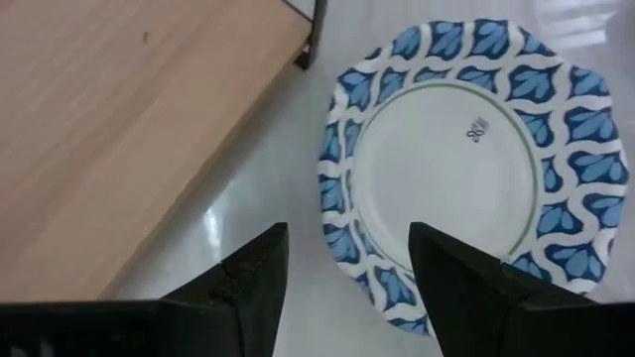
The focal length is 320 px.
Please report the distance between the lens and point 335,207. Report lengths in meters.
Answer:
0.161 m
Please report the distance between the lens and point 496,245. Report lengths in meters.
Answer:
0.215 m
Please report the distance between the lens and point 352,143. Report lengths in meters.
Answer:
0.204 m
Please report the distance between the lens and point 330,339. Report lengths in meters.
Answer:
0.211 m
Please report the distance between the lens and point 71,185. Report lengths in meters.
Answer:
0.154 m
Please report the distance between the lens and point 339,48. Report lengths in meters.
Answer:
0.223 m
